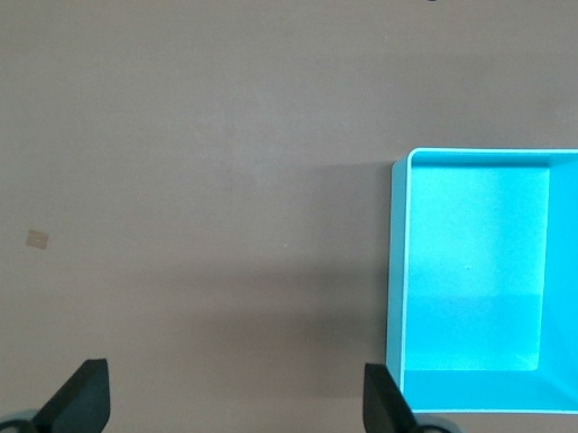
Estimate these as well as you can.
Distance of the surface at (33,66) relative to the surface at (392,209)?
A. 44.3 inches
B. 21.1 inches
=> B.
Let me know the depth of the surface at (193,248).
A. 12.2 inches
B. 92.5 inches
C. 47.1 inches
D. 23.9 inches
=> D.
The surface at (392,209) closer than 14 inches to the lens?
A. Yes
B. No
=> B.
